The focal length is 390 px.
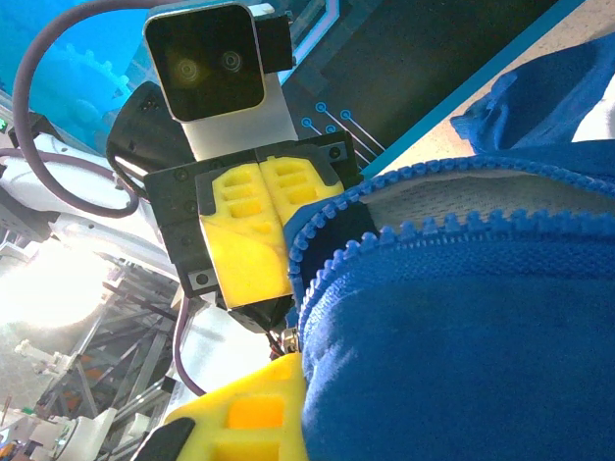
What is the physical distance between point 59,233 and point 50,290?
1.114ft

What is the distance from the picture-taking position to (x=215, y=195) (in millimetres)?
138

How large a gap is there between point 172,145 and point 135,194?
109 mm

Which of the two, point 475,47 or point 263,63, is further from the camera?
point 475,47

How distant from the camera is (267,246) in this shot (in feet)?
0.365

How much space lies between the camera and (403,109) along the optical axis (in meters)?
0.625

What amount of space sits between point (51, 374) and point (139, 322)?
904 millimetres

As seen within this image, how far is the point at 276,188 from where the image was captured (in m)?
0.137

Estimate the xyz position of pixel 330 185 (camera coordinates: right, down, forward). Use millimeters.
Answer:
(8, -15, 133)

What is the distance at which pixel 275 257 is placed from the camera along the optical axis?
0.364 feet

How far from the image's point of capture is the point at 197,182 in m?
0.149

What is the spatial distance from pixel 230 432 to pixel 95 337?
3.944m

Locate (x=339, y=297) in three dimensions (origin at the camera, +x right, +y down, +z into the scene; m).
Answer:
(0.006, 0.012, 0.069)

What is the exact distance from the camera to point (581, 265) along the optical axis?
61mm

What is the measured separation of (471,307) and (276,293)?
6.6cm

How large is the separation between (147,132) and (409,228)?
0.692 feet

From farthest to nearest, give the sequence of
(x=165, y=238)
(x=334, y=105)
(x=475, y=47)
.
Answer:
(x=334, y=105)
(x=475, y=47)
(x=165, y=238)

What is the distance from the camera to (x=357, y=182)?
19.7 centimetres

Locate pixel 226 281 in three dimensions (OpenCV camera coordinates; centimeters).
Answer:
(-2.6, 1.7, 12.4)

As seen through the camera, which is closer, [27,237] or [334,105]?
[27,237]

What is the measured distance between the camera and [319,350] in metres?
0.068

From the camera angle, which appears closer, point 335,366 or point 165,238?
point 335,366

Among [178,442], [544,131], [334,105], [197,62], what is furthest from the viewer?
[334,105]
